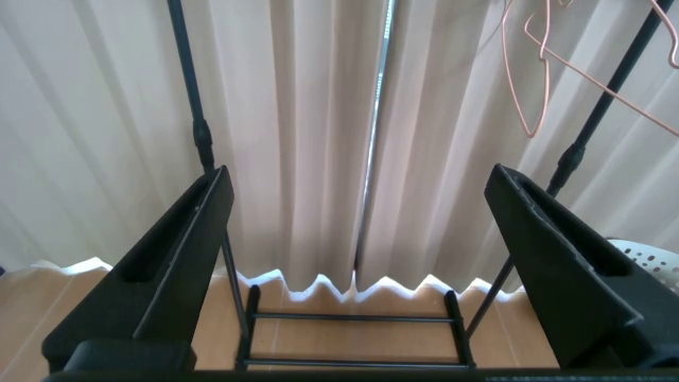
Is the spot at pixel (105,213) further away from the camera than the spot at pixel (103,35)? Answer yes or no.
yes
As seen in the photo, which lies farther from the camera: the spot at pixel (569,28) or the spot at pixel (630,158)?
the spot at pixel (630,158)
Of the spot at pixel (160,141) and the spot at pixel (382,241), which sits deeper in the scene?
the spot at pixel (382,241)
